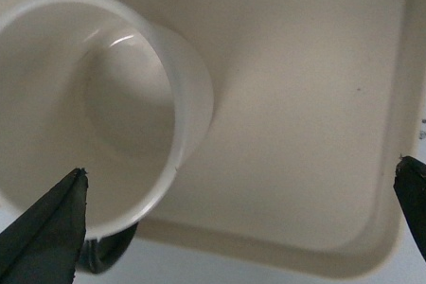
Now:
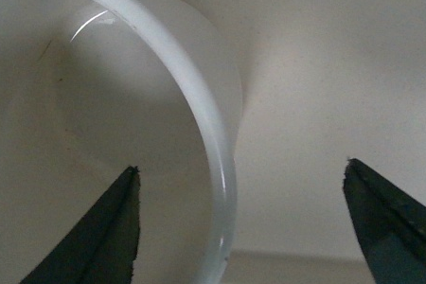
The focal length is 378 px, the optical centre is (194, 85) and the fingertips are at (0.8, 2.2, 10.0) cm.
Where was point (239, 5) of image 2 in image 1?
[221, 46]
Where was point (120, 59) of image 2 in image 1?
[134, 71]
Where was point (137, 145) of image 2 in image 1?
[134, 135]
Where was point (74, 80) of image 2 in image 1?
[98, 81]
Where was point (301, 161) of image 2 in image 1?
[246, 162]
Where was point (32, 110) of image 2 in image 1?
[66, 97]
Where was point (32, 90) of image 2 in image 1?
[69, 83]
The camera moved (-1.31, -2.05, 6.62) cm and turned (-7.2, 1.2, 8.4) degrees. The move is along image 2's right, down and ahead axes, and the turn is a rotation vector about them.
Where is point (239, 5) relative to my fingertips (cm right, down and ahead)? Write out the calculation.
In image 1: (221, 46)
Lens distortion: small
With the camera's turn undone = (221, 46) rotated by (7.2, -1.2, -8.4) degrees = (204, -6)
Parallax in x = 204 - 239 = -35 px
Pixels from centre = 204 - 194 = 10 px
Depth = (focal length · move right - pixels from centre · move ahead) / parallax = (378 · (-1.31) - 10 · 6.62) / (-35) = (-495.18 - 66.2) / (-35) = -561.38 / (-35) = 16.0 cm
Right of the camera = (x - centre x) · depth / focal length = (239 - 194) · 16.0 / 378 = 1.9 cm
Down from the camera = (y - centre y) · depth / focal length = (5 - 85) · 16.0 / 378 = -3.4 cm
Offset = (right, down, depth) - fingertips = (1.9, -3.4, 16.0) - (0.8, 2.2, 10.0) = (1.1, -5.6, 6.0) cm
Between the fingers? no
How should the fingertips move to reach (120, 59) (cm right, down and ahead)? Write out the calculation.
In image 1: (134, 71)
Lens distortion: small
With the camera's turn undone = (134, 71) rotated by (7.2, -1.2, -8.4) degrees = (120, 33)
Parallax in y = 33 - 59 = -26 px
Pixels from centre = 33 - 85 = -52 px
Depth = (focal length · move down - pixels from centre · move ahead) / parallax = (378 · (-2.05) - (-52) · 6.62) / (-26) = (-774.9 - (-344.24)) / (-26) = -430.66 / (-26) = 16.6 cm
Right of the camera = (x - centre x) · depth / focal length = (120 - 194) · 16.6 / 378 = -3.2 cm
Down from the camera = (y - centre y) · depth / focal length = (59 - 85) · 16.6 / 378 = -1.1 cm
Offset = (right, down, depth) - fingertips = (-3.2, -1.1, 16.6) - (0.8, 2.2, 10.0) = (-4.0, -3.3, 6.6) cm
Between the fingers? no
